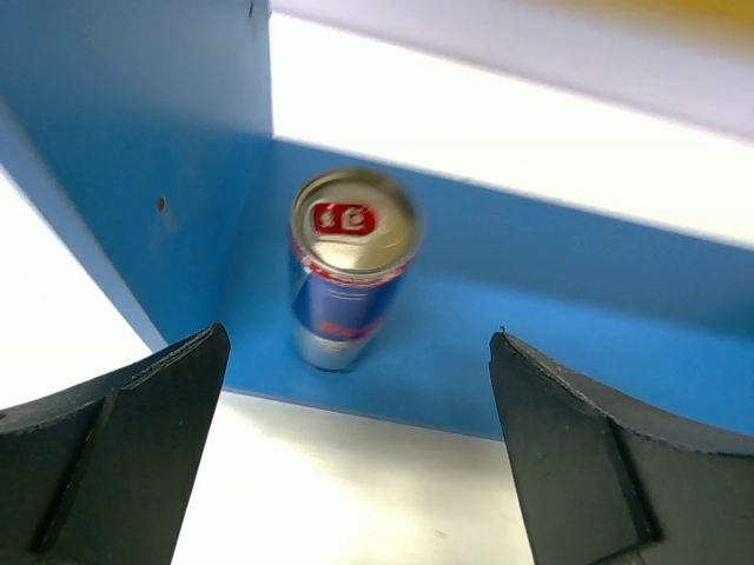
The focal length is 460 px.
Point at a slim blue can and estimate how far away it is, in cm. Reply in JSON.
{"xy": [351, 265], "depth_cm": 17.5}
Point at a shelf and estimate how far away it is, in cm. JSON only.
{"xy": [143, 154], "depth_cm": 15.0}
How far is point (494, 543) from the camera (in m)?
0.270
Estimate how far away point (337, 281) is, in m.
0.177
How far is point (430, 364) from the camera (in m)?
0.303
